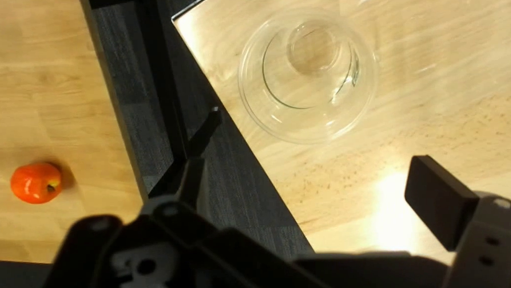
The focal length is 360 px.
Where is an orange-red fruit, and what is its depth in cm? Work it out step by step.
Position in the image: (37, 184)
Endpoints: (36, 162), (36, 204)
Apparent span = 204 − 162 = 42 px
Physical span ≈ 7.6 cm
Depth = focal length × physical span ÷ apparent span = 360 × 7.6 ÷ 42 = 65.1 cm
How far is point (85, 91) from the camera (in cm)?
60.0
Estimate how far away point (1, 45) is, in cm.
59.2
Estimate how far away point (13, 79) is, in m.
0.617
